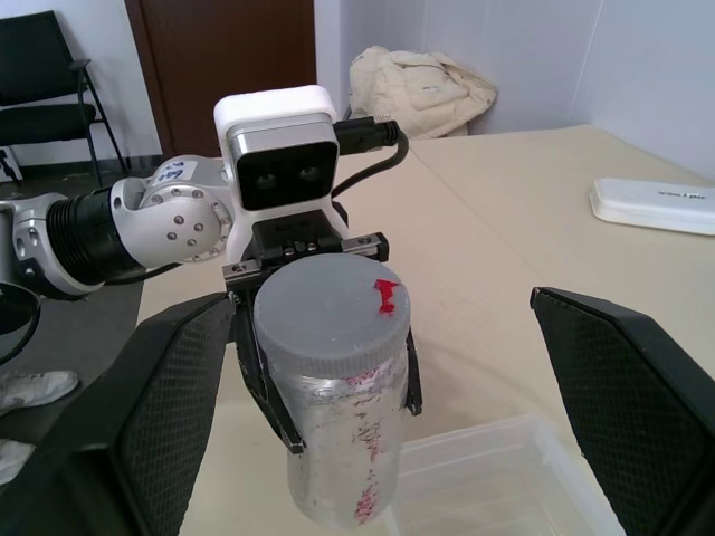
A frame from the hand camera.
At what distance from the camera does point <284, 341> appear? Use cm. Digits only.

11.4

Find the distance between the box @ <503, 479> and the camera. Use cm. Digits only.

26.7

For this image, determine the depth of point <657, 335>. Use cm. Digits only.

7.1

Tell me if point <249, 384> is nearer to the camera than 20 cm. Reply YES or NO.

YES

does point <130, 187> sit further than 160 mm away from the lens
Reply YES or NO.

YES

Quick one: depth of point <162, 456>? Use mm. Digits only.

65

